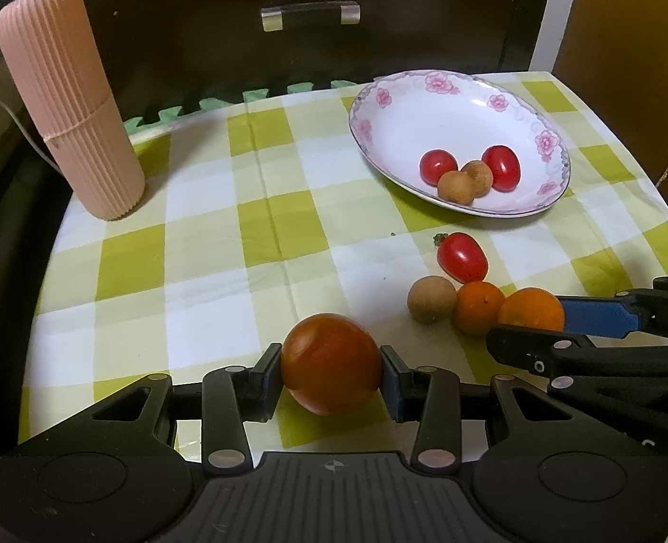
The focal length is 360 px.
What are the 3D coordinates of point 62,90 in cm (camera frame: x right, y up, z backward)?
(-15.9, 10.6, -14.2)

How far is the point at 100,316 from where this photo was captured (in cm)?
20.0

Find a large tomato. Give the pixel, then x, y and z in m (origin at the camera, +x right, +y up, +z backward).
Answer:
[330,363], at (-0.001, -0.033, -0.126)

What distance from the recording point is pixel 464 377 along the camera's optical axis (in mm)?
186

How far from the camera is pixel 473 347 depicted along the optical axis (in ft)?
0.642

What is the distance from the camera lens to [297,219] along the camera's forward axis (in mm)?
243

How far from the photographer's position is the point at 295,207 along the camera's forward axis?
0.249 meters

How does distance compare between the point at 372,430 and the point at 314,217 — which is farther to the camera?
the point at 314,217

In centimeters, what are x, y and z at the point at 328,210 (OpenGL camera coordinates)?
(-0.4, 4.3, -24.8)

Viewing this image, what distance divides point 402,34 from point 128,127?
0.301 m

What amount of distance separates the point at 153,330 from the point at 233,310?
0.053 metres

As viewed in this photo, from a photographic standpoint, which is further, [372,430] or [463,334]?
[463,334]

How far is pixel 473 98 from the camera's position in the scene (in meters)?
0.294

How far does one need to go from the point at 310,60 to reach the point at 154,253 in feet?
0.794

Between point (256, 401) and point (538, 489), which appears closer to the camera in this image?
point (538, 489)

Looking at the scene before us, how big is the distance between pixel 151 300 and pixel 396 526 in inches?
8.22

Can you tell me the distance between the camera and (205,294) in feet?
0.694

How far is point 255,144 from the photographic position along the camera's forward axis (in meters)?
0.285
